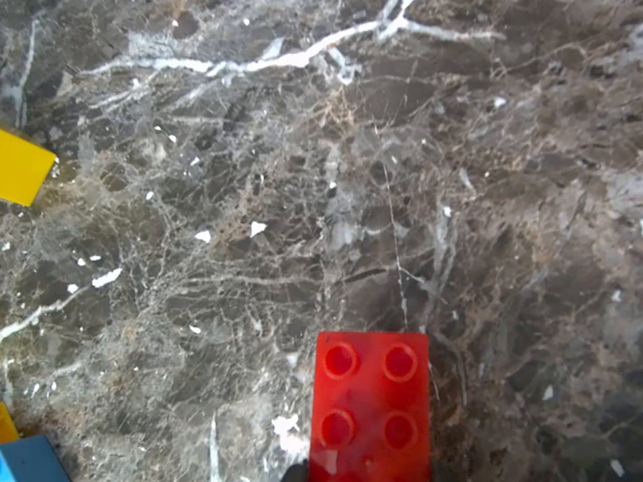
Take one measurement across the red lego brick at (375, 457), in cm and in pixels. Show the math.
Real span: about 3.0 cm
Edges: (310, 456), (429, 458)
Span in pixels = sqrt((429 - 310)^2 + (458 - 456)^2) = 119 px
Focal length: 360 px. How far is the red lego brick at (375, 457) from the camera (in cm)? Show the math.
Depth = focal length * real span / span in pixels = 360 * 3.0 / 119 = 9.1 cm
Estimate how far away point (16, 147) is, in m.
0.185
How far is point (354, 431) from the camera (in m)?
0.092
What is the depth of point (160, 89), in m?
0.189
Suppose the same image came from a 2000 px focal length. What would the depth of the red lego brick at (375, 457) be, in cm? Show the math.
Depth = focal length * real span / span in pixels = 2000 * 3.0 / 119 = 50.4 cm
